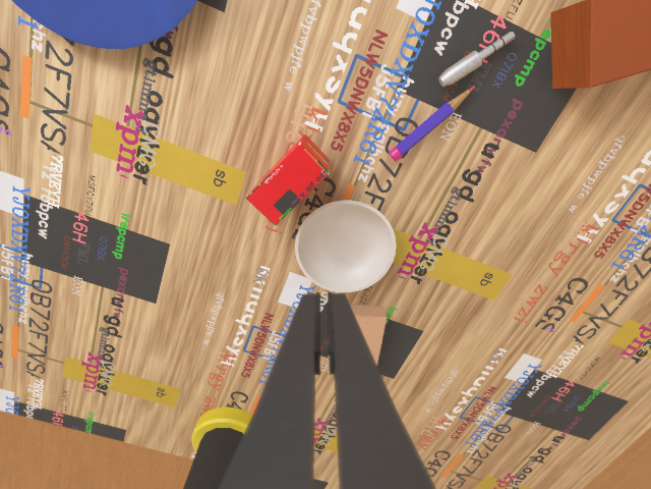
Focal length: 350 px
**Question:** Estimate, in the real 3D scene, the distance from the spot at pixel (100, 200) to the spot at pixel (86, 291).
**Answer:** 0.111 meters

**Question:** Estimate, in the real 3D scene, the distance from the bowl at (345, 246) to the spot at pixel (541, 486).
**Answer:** 0.485 meters

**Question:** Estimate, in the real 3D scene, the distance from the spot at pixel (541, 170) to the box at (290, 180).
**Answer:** 0.235 meters

